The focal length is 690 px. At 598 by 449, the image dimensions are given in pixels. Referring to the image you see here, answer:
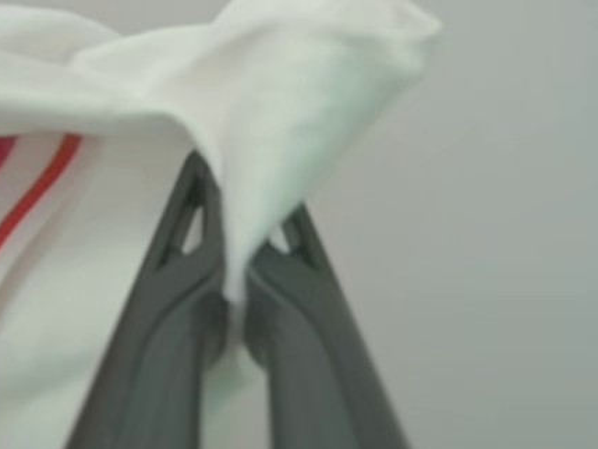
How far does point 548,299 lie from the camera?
1.168ft

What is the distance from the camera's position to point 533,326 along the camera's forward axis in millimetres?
363

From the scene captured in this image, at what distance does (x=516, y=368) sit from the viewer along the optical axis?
36.9cm

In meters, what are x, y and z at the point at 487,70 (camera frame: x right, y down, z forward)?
(0.093, -0.078, 0.344)

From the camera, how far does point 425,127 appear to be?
0.360 metres

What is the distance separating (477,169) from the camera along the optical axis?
1.193 ft

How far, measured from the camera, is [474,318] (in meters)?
0.375

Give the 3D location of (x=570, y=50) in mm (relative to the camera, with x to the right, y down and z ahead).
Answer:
(129, -83, 330)

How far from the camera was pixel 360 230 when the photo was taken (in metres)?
0.384

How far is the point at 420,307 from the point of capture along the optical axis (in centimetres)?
38.7

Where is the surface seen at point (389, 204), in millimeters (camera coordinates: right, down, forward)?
(48, -12, 379)

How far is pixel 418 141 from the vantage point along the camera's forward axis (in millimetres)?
364
